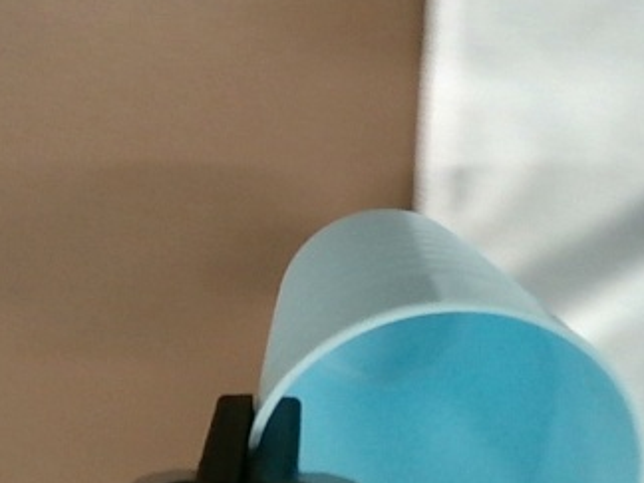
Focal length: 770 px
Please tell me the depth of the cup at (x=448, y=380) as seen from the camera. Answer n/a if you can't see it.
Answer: about 23.2 cm
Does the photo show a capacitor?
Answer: no
